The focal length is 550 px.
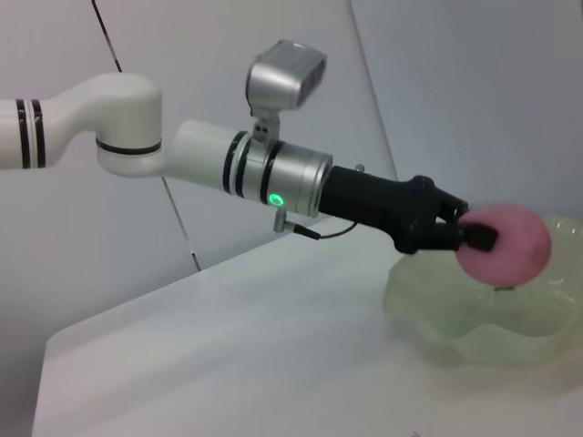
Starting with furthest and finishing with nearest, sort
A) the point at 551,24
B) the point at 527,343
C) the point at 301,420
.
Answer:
the point at 551,24, the point at 301,420, the point at 527,343

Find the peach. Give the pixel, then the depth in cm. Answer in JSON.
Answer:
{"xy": [511, 244], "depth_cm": 41.3}

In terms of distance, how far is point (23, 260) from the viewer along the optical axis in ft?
2.62

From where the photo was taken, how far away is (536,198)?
0.66 m

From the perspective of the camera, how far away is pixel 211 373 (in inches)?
22.49

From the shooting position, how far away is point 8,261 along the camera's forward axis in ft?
2.60

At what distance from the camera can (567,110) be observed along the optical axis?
1.885 ft

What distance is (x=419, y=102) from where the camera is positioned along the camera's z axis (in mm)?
802

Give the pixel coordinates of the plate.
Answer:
(465, 324)

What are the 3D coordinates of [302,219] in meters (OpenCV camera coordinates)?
(0.009, 0.000, 0.934)

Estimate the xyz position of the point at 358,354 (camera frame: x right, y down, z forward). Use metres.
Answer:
(0.058, 0.128, 0.524)

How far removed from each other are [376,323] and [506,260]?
0.18m

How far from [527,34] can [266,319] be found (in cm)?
42.2

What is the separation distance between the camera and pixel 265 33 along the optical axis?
84.4 centimetres

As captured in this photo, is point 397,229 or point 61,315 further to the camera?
point 61,315

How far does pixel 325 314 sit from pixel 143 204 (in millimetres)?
371

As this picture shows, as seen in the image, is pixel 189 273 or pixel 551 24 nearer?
pixel 551 24

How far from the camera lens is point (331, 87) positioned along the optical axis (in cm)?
88.9

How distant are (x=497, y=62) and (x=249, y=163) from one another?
35.3 centimetres
